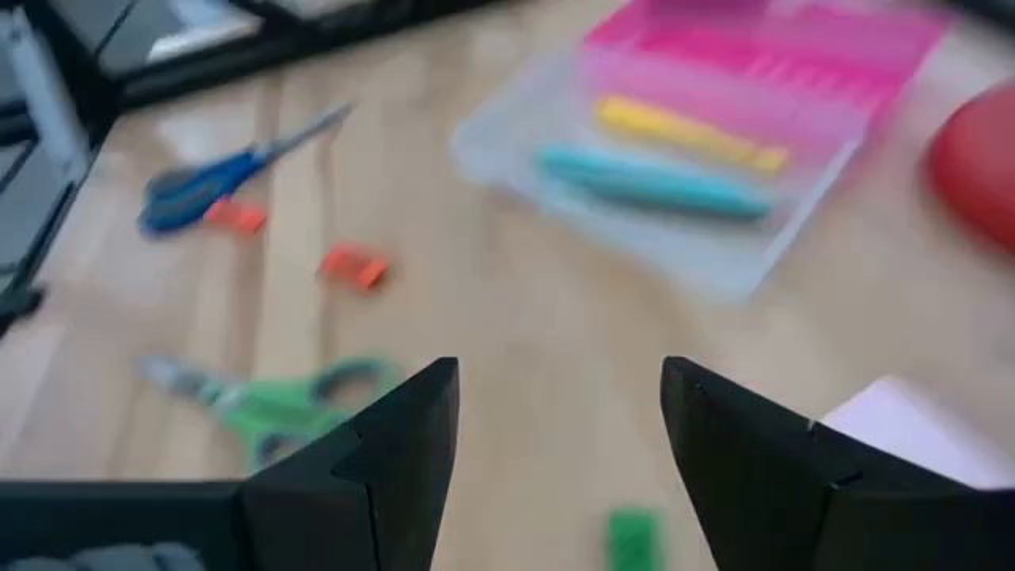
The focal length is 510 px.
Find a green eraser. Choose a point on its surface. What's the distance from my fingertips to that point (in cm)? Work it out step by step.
Where the fingertips would meet: at (559, 375), depth ≈ 10.9 cm
Green eraser: at (636, 538), depth ≈ 19.3 cm
Ahead = object depth - fingertip depth = 19.3 - 10.9 = 8.4 cm
Right of the fingertips ≈ 3.7 cm
Down from the fingertips ≈ 7.6 cm
Straight-line distance = sqrt(ahead^2 + right^2 + down^2) = sqrt(8.4^2 + 3.7^2 + 7.6^2) = 11.9 cm
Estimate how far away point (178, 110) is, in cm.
51.3
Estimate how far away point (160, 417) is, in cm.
27.7
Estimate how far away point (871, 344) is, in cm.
23.2
